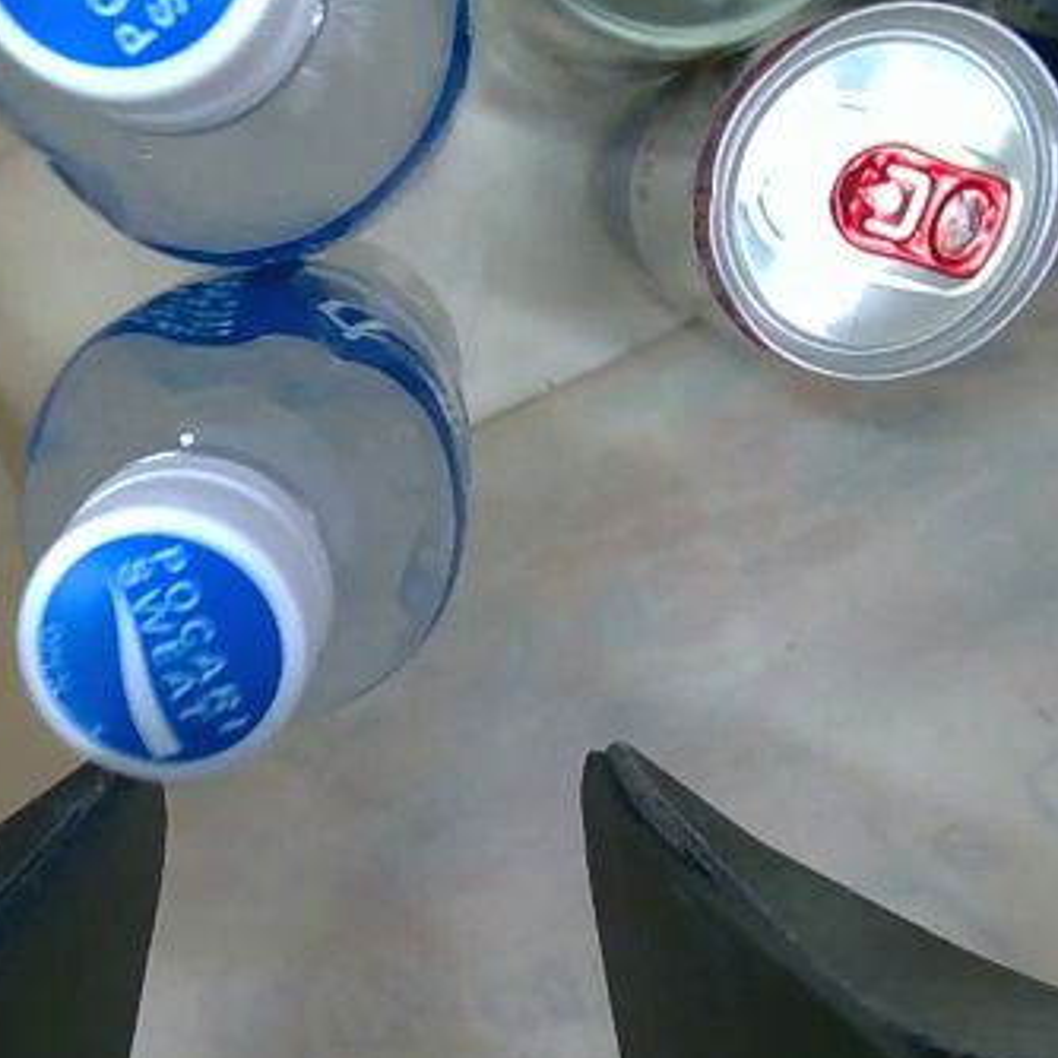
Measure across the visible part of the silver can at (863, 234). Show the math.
Actual size: about 5.2 cm
Edge pixels: (785, 38), (919, 373)
Size in pixels = sqrt((919 - 785)^2 + (373 - 38)^2) = 361 px
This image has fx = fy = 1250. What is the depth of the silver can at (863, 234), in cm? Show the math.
Depth = focal length * actual size / size in pixels = 1250 * 5.2 / 361 = 18.0 cm
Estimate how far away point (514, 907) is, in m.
0.200
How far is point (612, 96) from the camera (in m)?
0.277
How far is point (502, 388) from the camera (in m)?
0.317
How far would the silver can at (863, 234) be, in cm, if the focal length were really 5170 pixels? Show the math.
Depth = focal length * actual size / size in pixels = 5170 * 5.2 / 361 = 74.5 cm
